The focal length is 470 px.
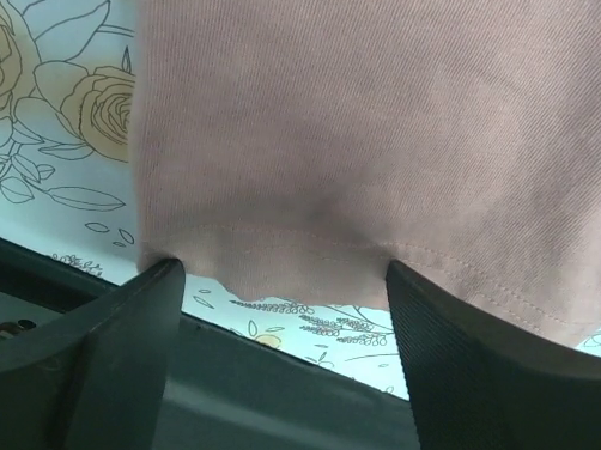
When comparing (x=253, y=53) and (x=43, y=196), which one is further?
(x=43, y=196)

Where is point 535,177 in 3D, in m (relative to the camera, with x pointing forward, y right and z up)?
(0.123, 0.061, 0.012)

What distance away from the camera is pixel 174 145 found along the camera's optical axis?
11.5cm

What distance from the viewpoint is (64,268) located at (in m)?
0.150

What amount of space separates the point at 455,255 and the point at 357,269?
1.17 inches

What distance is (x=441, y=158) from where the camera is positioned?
12.1 cm

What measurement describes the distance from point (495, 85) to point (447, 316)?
5.4cm

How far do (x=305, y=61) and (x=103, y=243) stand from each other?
0.084 m

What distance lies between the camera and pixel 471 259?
0.471ft

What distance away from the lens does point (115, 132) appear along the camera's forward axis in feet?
0.375

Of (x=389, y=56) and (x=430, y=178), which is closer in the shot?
(x=389, y=56)

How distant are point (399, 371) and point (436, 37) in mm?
141

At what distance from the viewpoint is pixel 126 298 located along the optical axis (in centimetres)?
10.5

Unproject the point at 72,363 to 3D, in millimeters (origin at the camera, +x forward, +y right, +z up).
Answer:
(73, -36, -22)

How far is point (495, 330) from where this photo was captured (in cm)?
9.0

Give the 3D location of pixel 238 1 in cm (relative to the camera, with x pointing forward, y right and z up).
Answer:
(9.3, -1.2, 4.5)

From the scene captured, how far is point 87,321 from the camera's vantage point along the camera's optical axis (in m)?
0.092

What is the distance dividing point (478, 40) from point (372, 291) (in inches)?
3.33

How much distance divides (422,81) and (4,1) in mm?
90

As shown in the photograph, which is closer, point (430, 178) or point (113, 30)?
point (113, 30)

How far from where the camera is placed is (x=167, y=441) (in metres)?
0.245
